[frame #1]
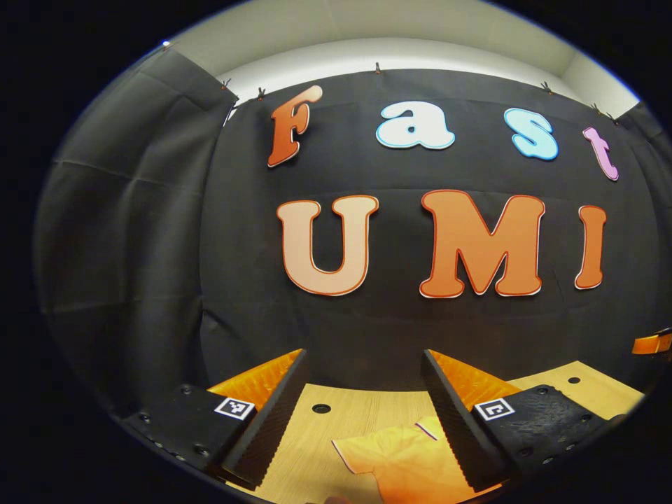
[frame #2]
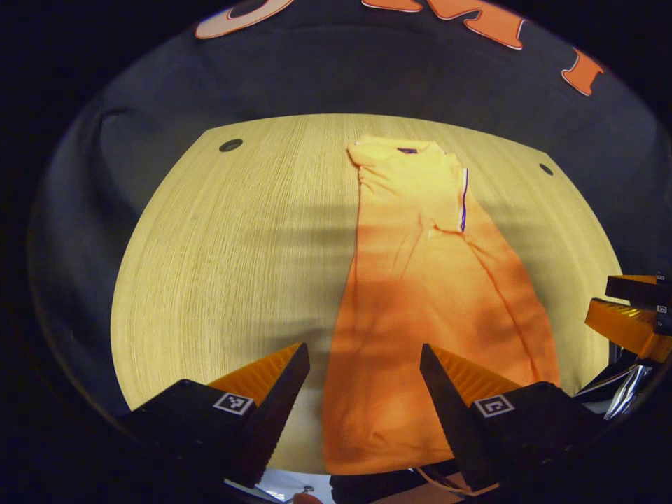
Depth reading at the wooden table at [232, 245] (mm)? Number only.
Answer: 280
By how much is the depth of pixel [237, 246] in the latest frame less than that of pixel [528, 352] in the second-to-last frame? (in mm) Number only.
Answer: 145
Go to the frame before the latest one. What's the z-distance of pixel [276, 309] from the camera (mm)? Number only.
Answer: 698
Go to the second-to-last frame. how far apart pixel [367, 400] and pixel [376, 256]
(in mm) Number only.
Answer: 506
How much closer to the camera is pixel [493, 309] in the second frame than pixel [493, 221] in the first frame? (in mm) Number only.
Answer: 252
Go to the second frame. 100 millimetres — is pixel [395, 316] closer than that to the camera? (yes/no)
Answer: No.
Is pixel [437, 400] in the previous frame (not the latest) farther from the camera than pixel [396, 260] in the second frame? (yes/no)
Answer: No.
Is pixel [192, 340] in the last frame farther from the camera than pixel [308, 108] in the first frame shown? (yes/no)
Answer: No.
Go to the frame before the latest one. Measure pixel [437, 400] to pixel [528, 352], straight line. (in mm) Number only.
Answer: 670
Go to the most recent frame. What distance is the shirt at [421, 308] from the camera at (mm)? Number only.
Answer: 222
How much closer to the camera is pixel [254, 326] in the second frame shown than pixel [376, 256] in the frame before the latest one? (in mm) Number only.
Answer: 366
